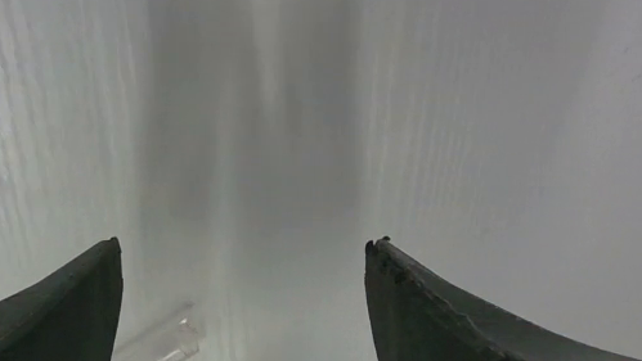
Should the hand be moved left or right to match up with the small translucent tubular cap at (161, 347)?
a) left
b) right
a) left
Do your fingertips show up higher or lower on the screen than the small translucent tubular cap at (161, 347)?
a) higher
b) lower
a) higher
